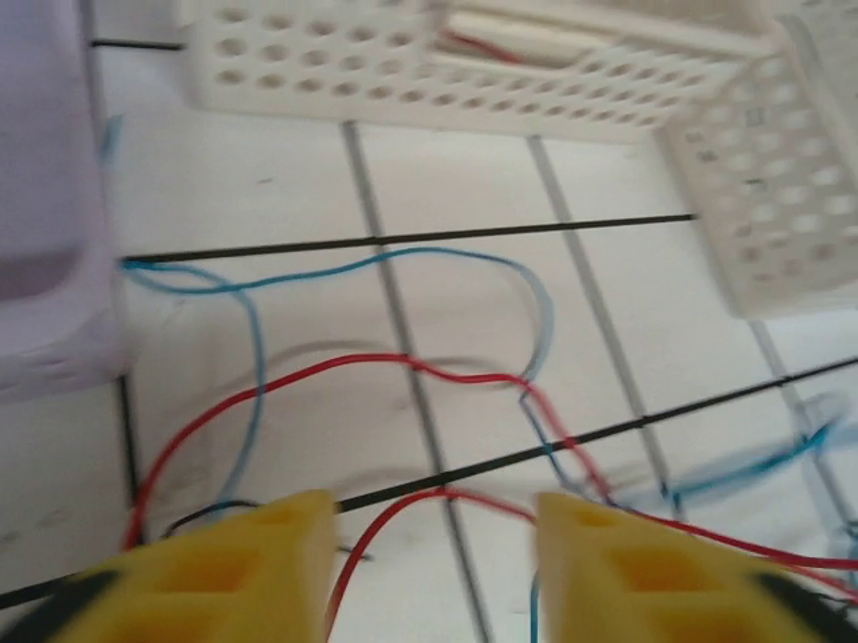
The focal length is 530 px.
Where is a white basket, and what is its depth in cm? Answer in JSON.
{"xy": [611, 66], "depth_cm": 22.9}
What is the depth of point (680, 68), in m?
0.24
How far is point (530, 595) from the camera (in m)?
0.19
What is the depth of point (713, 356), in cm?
26.4
